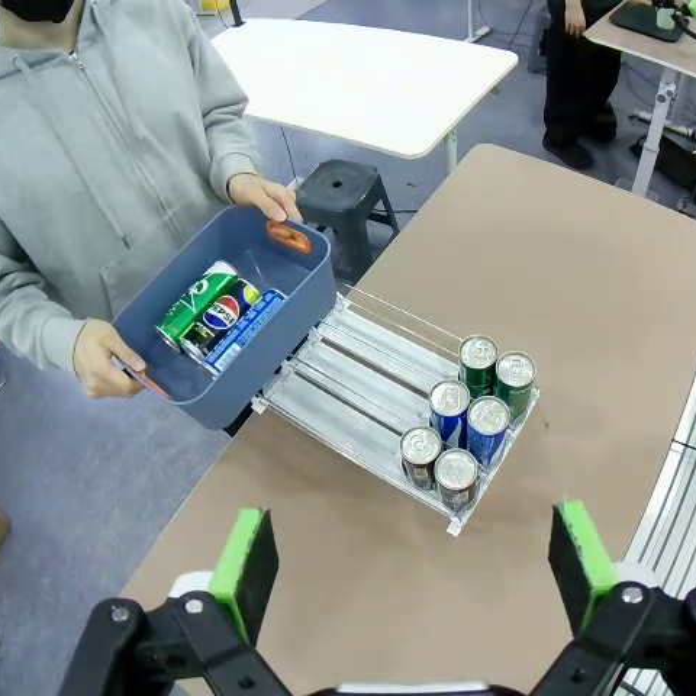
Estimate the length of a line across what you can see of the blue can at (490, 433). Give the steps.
Actual size ≈ 4.8 cm
Endpoints: (467, 433), (506, 433)
Size in pixels = 506 - 467 = 39 px
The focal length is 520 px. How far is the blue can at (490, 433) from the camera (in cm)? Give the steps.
Distance = focal length * actual size / size in pixels = 520 * 4.8 / 39 = 64.0 cm
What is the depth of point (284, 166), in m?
2.508
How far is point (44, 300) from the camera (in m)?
0.582
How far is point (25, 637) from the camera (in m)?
1.346
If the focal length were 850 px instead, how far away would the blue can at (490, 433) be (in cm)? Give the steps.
Distance = focal length * actual size / size in pixels = 850 * 4.8 / 39 = 104.6 cm
